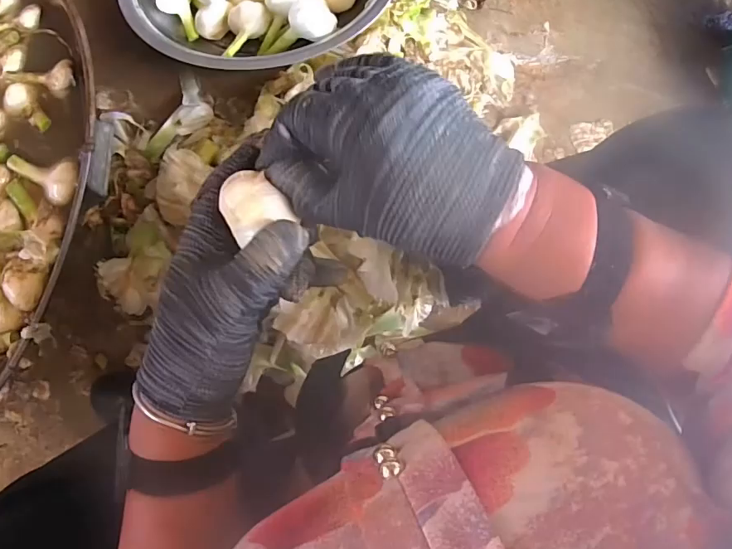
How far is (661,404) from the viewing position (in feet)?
0.78

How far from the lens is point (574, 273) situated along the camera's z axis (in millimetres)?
231

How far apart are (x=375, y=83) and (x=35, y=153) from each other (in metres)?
0.44

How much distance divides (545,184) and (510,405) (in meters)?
0.11

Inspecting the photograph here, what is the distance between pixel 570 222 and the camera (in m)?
0.23

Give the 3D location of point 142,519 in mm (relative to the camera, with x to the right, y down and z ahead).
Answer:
(-134, 141, 256)

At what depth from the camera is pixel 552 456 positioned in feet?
0.61

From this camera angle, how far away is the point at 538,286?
23.5 centimetres

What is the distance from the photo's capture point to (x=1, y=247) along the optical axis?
452 millimetres

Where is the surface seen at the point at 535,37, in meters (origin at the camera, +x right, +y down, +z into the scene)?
(0.258, -0.373, 0.699)

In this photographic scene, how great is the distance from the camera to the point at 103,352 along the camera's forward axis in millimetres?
624

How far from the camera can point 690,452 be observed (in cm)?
20.1

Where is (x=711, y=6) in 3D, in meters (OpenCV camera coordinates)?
(0.699, -0.585, 0.762)

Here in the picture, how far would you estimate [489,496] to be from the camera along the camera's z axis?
0.18m
